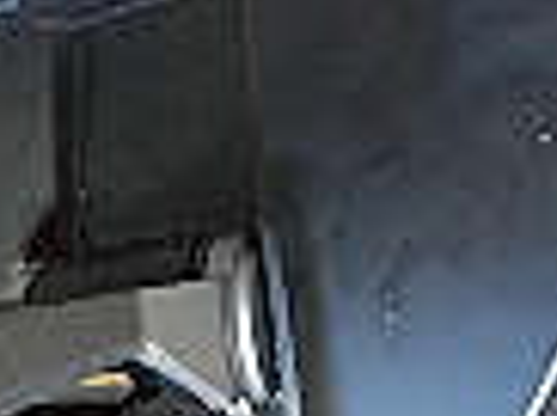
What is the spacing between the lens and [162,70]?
49.5 centimetres

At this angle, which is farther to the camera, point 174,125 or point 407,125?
point 174,125

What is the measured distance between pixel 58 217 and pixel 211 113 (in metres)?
0.164

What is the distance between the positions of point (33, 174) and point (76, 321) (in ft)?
1.037

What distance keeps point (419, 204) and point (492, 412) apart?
14.1cm

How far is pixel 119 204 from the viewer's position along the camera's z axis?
463mm

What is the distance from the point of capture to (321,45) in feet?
1.411

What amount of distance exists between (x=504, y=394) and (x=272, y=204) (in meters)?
0.196

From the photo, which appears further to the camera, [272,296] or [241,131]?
[241,131]

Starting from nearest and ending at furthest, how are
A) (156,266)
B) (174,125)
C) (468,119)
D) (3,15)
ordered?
(156,266) → (468,119) → (174,125) → (3,15)

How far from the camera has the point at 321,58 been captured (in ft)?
1.405

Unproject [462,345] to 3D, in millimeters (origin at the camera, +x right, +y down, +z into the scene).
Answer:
(117, 91, 373)

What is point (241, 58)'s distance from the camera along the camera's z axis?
0.481 metres

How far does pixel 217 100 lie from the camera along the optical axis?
1.552 ft

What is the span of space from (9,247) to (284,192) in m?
0.253

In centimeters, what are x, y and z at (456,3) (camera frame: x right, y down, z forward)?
(12.2, -14.5, 41.7)

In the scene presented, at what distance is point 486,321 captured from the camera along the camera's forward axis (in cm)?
37.4

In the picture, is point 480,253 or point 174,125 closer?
point 480,253

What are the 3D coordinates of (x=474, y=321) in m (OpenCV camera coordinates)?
(0.125, 0.075, 0.375)

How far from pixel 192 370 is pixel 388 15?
0.300m

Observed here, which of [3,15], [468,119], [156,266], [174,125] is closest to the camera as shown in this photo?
[156,266]

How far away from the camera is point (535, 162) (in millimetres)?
388

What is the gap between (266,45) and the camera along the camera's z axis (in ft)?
1.440
